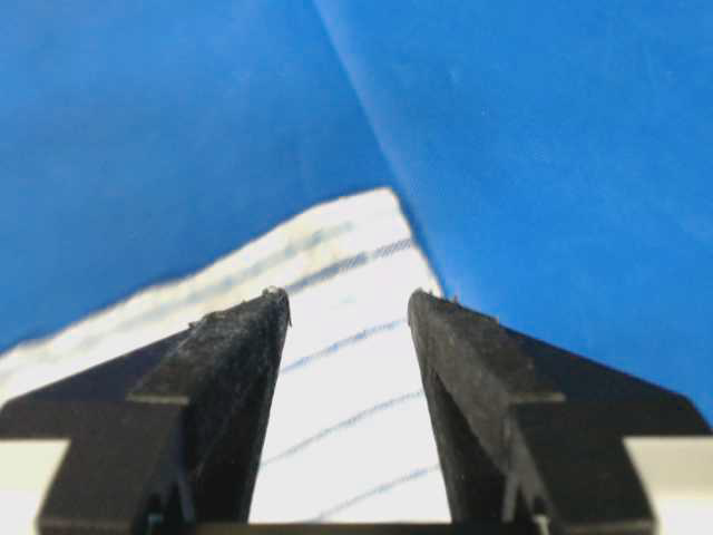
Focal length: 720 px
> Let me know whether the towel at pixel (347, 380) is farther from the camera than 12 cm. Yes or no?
yes
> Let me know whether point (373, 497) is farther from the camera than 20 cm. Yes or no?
yes
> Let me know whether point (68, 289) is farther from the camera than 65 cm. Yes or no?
no
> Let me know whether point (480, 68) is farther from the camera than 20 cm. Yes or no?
yes
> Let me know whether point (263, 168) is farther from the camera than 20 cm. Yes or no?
yes
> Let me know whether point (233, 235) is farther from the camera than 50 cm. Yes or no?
no
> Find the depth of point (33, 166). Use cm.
26.8
